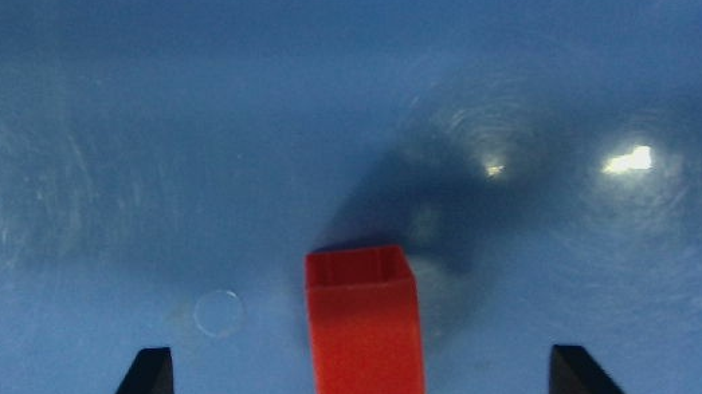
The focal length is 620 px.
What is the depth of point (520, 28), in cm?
19.8
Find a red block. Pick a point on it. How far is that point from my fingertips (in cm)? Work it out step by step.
Where the fingertips would meet: pixel (364, 356), depth ≈ 16.0 cm
Red block: pixel (361, 291), depth ≈ 17.1 cm
Ahead = object depth − fingertip depth = 17.1 − 16.0 = 1.1 cm
Right of the fingertips ≈ 0.0 cm
Down from the fingertips ≈ -1.4 cm
Straight-line distance = √(ahead² + right² + down²) = √(1.1² + 0.0² + (-1.4)²) = 1.8 cm
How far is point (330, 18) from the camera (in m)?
0.20
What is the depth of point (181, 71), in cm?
19.8
